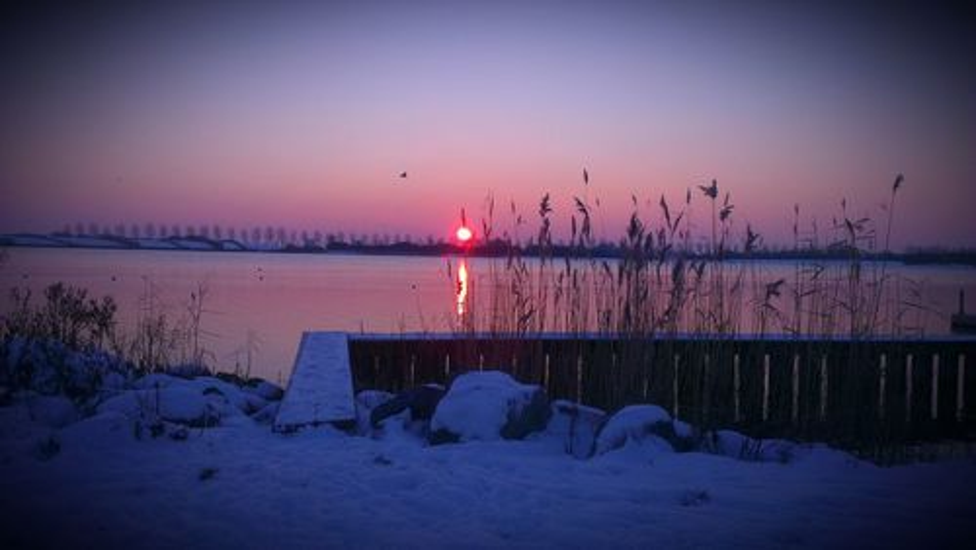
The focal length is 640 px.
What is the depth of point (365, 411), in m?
4.96
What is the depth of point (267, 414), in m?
4.34
